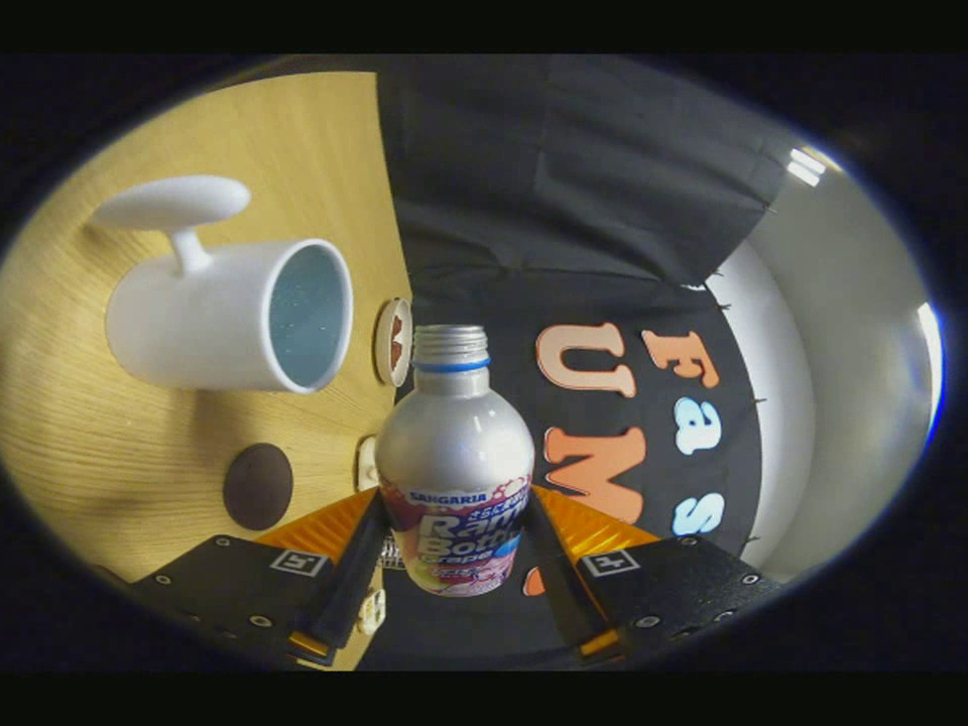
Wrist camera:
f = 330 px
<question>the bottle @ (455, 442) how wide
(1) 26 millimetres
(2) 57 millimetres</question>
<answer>2</answer>
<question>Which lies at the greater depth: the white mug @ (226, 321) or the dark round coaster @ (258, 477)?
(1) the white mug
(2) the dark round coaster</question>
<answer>2</answer>
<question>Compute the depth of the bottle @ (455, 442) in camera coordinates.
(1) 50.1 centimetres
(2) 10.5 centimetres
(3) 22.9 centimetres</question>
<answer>2</answer>
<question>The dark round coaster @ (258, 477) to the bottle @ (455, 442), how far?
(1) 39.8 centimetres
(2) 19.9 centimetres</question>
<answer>2</answer>
